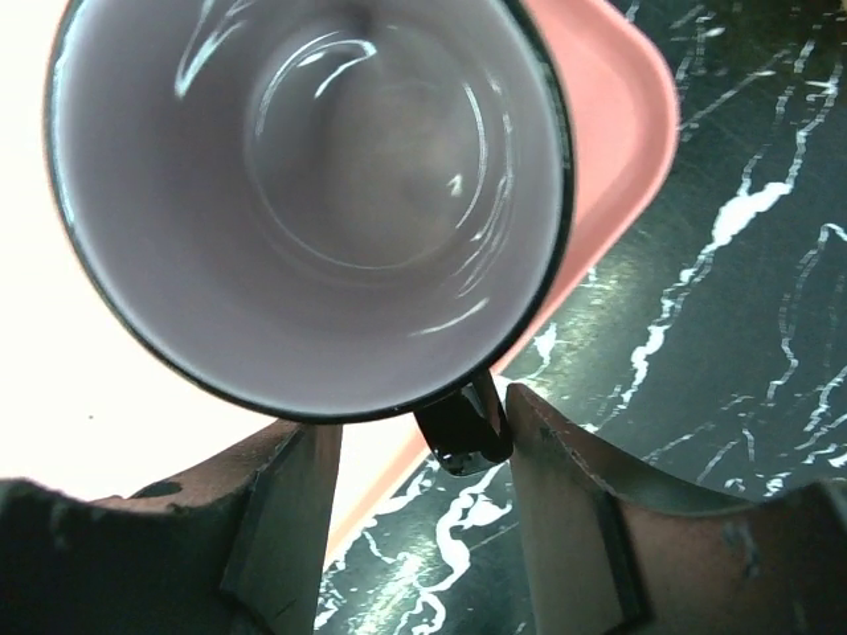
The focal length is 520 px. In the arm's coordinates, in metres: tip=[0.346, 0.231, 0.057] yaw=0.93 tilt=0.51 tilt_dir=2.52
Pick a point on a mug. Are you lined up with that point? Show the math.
Mug: pixel (399, 184)
Spot straight below the gripper: (422, 390)
Error right in the image: about -0.007 m
Error up in the image: about 0.055 m
Image right, in the arm's axes = (cos(yaw), sin(yaw)) = (cos(0.93), sin(0.93)) = (0.598, 0.802)
Image up, in the arm's axes = (-sin(yaw), cos(yaw)) = (-0.802, 0.598)
Move = error right * image right + error up * image up = -0.007 * (0.598, 0.802) + 0.055 * (-0.802, 0.598) = (-0.048, 0.027) m
Goal = tip + move = (0.346, 0.231) + (-0.048, 0.027) = (0.298, 0.258) m
Distance to move = sqrt((-0.048)^2 + 0.027^2) = 0.055 m
Lined up (within 0.02 m)? 0.055 >= 0.02, so no
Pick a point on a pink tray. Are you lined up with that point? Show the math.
Pink tray: pixel (613, 72)
Spot straight below the gripper: (422, 390)
Error right in the image: about 0.058 m
Error up in the image: about 0.087 m
Image right, in the arm's axes = (cos(yaw), sin(yaw)) = (cos(0.93), sin(0.93)) = (0.598, 0.802)
Image up, in the arm's axes = (-sin(yaw), cos(yaw)) = (-0.802, 0.598)
Move = error right * image right + error up * image up = 0.058 * (0.598, 0.802) + 0.087 * (-0.802, 0.598) = (-0.035, 0.099) m
Goal = tip + move = (0.346, 0.231) + (-0.035, 0.099) = (0.311, 0.330) m
Distance to move = sqrt((-0.035)^2 + 0.099^2) = 0.105 m
Lined up (within 0.02 m)? 0.105 >= 0.02, so no
